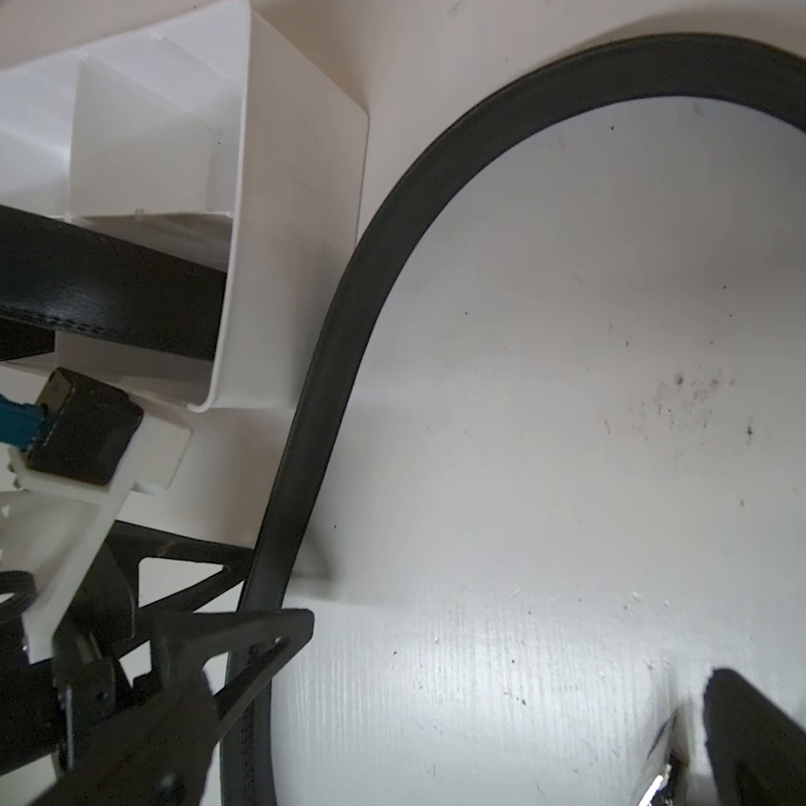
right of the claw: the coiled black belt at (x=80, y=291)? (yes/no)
no
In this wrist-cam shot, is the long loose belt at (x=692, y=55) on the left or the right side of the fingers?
right
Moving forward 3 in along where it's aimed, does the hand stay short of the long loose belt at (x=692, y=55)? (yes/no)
yes
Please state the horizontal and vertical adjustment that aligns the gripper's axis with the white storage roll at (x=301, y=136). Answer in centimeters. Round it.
7 cm to the left, then 10 cm up
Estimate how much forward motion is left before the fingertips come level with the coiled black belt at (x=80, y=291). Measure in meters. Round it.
0.13 m
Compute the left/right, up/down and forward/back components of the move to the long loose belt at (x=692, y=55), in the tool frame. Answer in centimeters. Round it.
9 cm to the right, then 12 cm up, then 17 cm forward
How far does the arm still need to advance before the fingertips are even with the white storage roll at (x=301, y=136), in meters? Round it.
0.20 m
